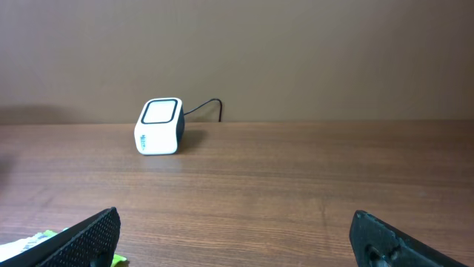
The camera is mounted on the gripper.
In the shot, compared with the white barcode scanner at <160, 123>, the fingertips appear lower.
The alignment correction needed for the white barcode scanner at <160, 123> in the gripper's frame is 15.6 cm left and 11.7 cm down.
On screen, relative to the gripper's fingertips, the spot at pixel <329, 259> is lower.
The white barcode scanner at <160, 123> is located 43.2 cm from the end effector's fingertips.
